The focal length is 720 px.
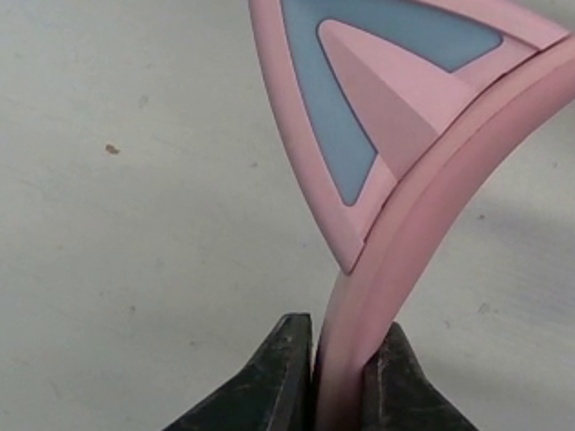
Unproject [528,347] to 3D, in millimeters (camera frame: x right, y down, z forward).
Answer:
(119, 65, 340)

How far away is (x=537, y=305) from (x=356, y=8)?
260mm

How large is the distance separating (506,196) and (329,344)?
10.00 inches

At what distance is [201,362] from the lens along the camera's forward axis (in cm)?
35.5

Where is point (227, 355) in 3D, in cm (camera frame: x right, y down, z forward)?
(-2.9, 6.9, 35.4)

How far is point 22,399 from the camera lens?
362 mm

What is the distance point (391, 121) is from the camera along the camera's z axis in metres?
0.119

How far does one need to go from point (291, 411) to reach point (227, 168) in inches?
10.76

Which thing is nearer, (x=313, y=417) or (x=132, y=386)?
(x=313, y=417)

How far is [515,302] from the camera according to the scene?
34.3cm

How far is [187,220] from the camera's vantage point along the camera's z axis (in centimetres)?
36.4

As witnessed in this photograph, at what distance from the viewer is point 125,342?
14.17 inches

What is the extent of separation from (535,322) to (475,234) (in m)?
0.053

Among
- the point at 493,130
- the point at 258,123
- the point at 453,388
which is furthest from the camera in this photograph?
the point at 258,123

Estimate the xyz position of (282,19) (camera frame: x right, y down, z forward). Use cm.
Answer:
(-0.1, -3.2, 12.1)

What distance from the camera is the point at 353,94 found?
120 mm

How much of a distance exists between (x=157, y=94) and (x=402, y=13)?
26.7 cm

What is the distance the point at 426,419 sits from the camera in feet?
0.292

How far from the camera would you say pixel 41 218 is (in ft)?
1.216

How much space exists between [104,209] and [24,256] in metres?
0.046

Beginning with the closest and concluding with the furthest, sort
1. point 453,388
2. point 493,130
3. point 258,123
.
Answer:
point 493,130 < point 453,388 < point 258,123

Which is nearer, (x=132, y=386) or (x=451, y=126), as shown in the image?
(x=451, y=126)

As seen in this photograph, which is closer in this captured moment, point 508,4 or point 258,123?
point 508,4
